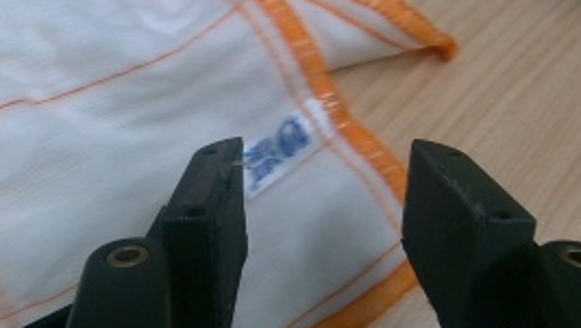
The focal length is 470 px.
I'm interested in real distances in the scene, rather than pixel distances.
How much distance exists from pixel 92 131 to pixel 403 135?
0.277 feet

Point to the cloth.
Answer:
[40, 120]

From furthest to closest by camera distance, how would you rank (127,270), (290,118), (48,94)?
1. (290,118)
2. (48,94)
3. (127,270)

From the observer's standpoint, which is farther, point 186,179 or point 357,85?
point 357,85

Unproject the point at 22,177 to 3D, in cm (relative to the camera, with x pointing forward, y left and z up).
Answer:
(10.6, 6.1, -0.3)

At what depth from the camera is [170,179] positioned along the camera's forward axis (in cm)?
12.0

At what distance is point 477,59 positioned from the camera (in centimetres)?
15.6

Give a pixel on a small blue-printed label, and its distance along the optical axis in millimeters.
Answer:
(279, 148), 128 millimeters

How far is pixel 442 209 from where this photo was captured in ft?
0.27

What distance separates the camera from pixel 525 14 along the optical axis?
0.17 meters

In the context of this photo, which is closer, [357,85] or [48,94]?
[48,94]

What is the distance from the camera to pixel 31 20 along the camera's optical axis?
0.12 m

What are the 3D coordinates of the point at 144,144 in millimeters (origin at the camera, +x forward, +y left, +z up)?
(120, 37, 5)

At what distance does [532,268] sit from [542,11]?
13.6cm

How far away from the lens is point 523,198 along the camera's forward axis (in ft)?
0.43

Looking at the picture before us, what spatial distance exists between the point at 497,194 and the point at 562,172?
0.07m

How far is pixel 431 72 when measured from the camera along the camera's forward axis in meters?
0.15

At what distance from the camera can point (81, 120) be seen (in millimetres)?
114
